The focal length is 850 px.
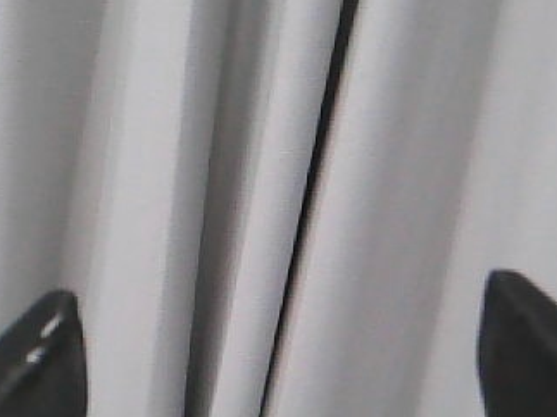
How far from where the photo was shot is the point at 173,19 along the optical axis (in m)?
0.591

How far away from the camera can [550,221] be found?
63.4 centimetres

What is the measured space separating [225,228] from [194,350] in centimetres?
10.1

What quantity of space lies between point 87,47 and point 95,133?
68 millimetres

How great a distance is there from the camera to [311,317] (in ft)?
2.098

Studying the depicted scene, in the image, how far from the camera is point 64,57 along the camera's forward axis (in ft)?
2.098

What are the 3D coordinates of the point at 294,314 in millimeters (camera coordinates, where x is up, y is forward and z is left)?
(-78, 645, -12)

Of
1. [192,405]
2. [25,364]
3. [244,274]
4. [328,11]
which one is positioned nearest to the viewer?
[25,364]

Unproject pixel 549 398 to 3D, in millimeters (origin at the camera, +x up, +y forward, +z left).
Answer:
(-20, 92, -28)

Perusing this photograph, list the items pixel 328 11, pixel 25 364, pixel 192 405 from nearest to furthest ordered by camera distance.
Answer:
1. pixel 25 364
2. pixel 328 11
3. pixel 192 405

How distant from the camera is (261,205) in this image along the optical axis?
623 millimetres

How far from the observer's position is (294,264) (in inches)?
25.47

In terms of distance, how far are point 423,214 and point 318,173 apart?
0.090 meters

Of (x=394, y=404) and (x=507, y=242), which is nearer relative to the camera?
(x=507, y=242)

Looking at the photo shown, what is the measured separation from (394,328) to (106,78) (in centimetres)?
29.5

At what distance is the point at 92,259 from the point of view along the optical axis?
679 millimetres

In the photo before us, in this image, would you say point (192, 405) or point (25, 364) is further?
point (192, 405)

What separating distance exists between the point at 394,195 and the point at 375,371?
0.464 ft

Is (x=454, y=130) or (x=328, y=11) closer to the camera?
(x=328, y=11)

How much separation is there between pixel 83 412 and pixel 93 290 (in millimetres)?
579

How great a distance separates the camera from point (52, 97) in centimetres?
64.3

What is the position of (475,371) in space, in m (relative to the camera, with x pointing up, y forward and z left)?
(-0.125, 0.680, -0.152)

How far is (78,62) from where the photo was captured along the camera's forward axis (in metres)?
0.649
